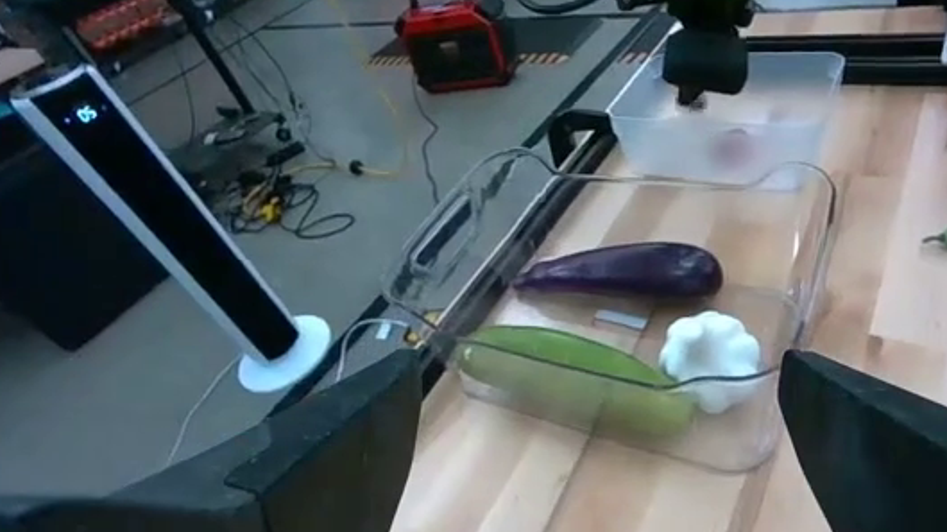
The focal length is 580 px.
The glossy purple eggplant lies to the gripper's right.
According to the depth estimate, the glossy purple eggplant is 426 mm from the camera.
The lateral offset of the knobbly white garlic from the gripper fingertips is 83 mm to the right.
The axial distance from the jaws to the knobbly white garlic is 207 mm.
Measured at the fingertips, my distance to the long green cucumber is 252 mm.
